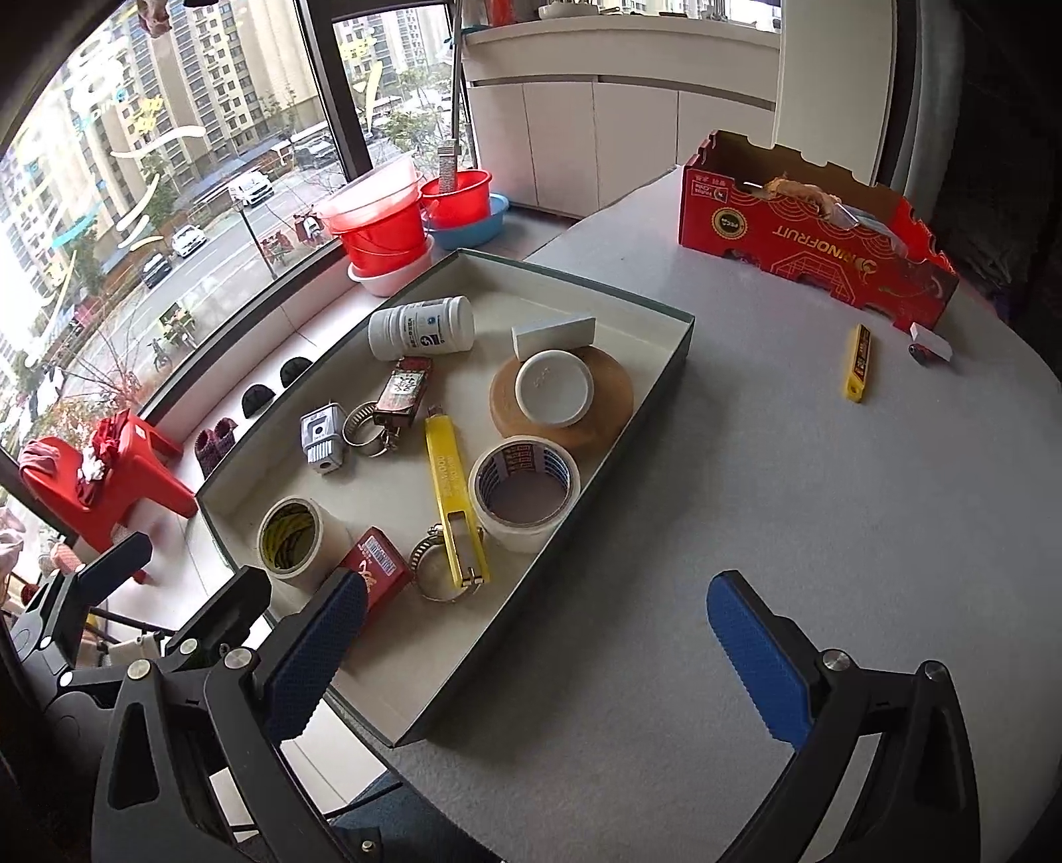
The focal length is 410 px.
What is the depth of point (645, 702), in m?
0.16
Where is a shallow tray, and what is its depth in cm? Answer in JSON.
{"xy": [411, 657], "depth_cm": 17.4}
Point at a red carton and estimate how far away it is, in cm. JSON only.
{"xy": [728, 217], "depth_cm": 30.0}
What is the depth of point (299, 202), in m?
1.09
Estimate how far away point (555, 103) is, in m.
0.98
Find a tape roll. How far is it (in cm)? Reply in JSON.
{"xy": [522, 483], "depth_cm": 21.9}
